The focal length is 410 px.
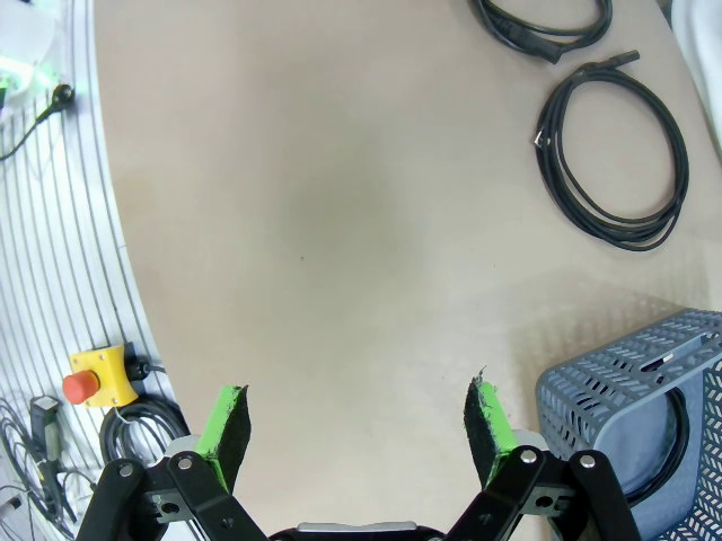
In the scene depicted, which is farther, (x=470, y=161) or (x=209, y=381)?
(x=209, y=381)

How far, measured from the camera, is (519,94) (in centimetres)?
30.3

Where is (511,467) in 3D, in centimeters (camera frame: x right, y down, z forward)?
(3.5, 4.4, 8.3)

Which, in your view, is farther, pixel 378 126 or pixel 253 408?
pixel 253 408

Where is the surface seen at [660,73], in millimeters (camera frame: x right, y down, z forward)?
(306, -209, 294)

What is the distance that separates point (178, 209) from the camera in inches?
12.55

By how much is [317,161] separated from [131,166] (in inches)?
6.79

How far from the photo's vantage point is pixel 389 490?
13.07 inches

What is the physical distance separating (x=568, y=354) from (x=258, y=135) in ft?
1.05

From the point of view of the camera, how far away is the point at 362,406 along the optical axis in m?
0.33

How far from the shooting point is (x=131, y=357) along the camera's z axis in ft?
1.54

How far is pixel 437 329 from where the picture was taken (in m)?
0.32

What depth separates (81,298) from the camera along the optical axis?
18.72 inches

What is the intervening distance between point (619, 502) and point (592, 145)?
32.3 cm

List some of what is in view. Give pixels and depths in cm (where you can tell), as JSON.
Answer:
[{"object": "table cable", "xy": [615, 159]}, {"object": "red stop button", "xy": [97, 377], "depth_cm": 42.6}]

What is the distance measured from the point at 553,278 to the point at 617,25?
0.900 feet

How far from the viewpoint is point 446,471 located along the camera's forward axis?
32.9cm
